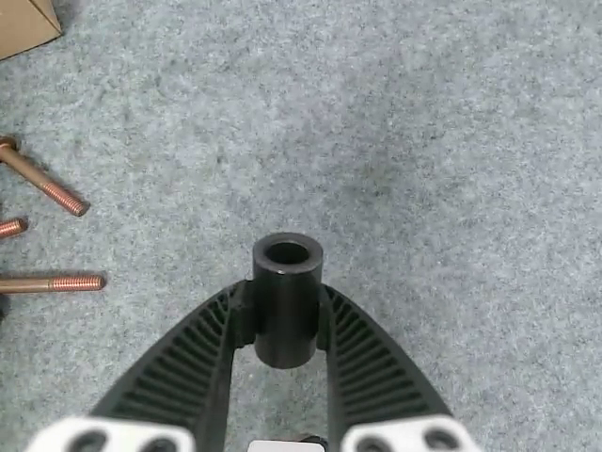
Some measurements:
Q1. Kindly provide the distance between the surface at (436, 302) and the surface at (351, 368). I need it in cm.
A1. roughly 18.8 centimetres

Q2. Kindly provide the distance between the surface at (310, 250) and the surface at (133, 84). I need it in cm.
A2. roughly 23.4 centimetres

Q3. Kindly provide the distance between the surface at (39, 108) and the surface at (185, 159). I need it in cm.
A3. roughly 10.7 centimetres

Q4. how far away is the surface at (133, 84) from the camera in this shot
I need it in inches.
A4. Its depth is about 11.5 inches.

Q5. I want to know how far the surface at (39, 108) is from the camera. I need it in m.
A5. 0.289 metres from the camera.

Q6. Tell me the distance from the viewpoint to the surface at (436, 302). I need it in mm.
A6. Around 269 millimetres.

